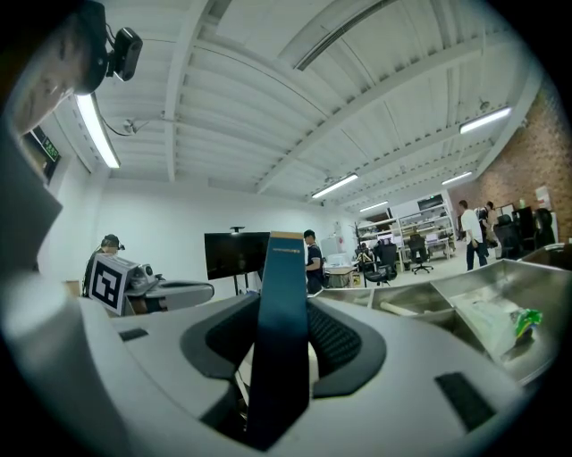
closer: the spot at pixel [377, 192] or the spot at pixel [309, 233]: the spot at pixel [309, 233]
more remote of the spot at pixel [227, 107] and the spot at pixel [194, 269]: the spot at pixel [194, 269]
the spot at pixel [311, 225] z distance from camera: 3.97 meters
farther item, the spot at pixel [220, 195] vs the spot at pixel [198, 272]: the spot at pixel [220, 195]
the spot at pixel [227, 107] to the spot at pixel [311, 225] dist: 3.40 meters
